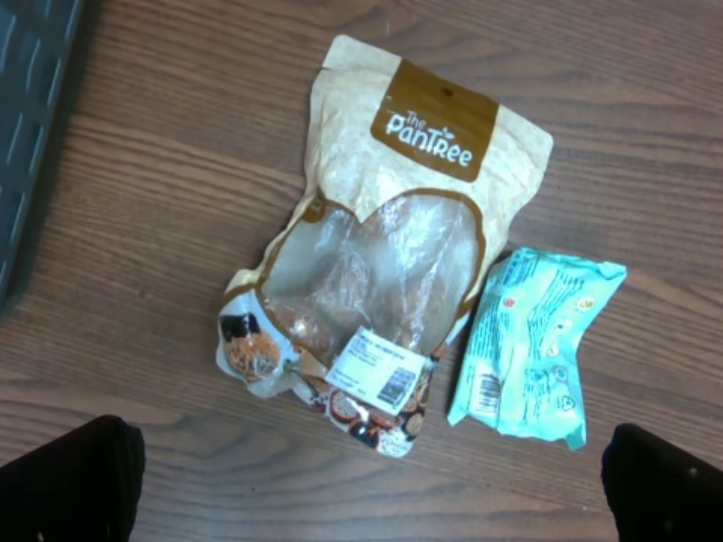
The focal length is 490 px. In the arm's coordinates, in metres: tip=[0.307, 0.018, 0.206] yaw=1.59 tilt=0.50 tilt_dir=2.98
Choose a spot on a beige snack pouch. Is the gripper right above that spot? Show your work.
Beige snack pouch: pixel (342, 318)
Going straight down, the gripper lands at: (336, 343)
Error right in the image ~ 0.003 m
Error up in the image ~ 0.015 m
Image right, in the arm's axes = (cos(yaw), sin(yaw)) = (cos(1.59), sin(1.59)) = (-0.019, 1.000)
Image up, in the arm's axes = (-sin(yaw), cos(yaw)) = (-1.000, -0.019)
Move = error right * image right + error up * image up = 0.003 * (-0.019, 1.000) + 0.015 * (-1.000, -0.019) = (-0.015, 0.003) m
Target = tip + move = (0.307, 0.018) + (-0.015, 0.003) = (0.292, 0.021) m
Distance to move = sqrt((-0.015)**2 + 0.003**2) = 0.015 m
Lined up (within 0.02 m)? 0.015 < 0.02, so yes
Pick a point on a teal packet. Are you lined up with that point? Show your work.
Teal packet: pixel (550, 291)
Going straight down, the gripper lands at: (336, 343)
Error right in the image ~ 0.125 m
Error up in the image ~ 0.031 m
Image right, in the arm's axes = (cos(yaw), sin(yaw)) = (cos(1.59), sin(1.59)) = (-0.019, 1.000)
Image up, in the arm's axes = (-sin(yaw), cos(yaw)) = (-1.000, -0.019)
Move = error right * image right + error up * image up = 0.125 * (-0.019, 1.000) + 0.031 * (-1.000, -0.019) = (-0.033, 0.124) m
Target = tip + move = (0.307, 0.018) + (-0.033, 0.124) = (0.274, 0.142) m
Distance to move = sqrt((-0.033)**2 + 0.124**2) = 0.128 m
Lined up (within 0.02 m)? 0.128 >= 0.02, so no
